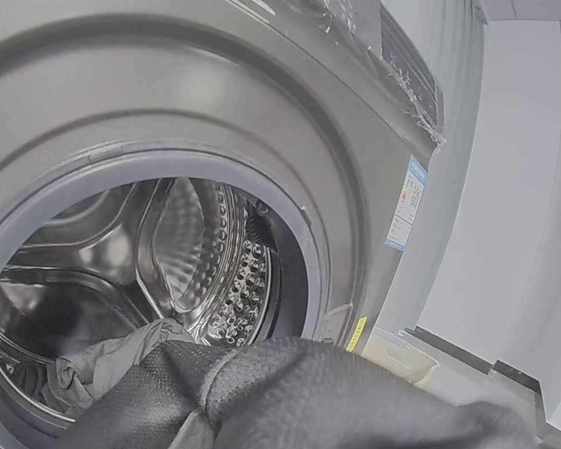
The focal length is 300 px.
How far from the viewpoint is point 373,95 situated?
10.41 inches

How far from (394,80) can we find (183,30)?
0.21 meters

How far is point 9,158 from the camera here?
0.355 feet

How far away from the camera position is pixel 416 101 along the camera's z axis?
30.9cm

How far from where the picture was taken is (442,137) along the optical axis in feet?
1.21

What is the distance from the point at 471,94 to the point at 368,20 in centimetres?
235.8

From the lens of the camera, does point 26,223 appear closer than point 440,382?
Yes

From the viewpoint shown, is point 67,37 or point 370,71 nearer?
point 67,37

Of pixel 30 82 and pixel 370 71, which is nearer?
pixel 30 82

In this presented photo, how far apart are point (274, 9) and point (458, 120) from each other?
7.127 feet

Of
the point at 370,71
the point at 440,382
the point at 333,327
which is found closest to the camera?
the point at 370,71

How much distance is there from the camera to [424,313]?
90.68 inches

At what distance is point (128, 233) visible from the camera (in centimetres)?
40.9

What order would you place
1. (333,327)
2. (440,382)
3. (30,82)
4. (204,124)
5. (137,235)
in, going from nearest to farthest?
(30,82)
(204,124)
(333,327)
(137,235)
(440,382)

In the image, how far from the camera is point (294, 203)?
0.24m

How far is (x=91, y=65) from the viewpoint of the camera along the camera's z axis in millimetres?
124

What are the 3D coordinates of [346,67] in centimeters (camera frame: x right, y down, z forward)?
(5.7, -12.8, 23.3)

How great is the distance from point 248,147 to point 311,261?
0.12m

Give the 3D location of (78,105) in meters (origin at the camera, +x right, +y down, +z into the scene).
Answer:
(-0.101, -0.066, 0.126)

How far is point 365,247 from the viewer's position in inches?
12.75

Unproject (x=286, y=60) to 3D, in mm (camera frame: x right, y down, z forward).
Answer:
(8, -114, 197)

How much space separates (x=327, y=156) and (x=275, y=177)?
5.8 cm

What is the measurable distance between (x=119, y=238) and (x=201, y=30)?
343 mm
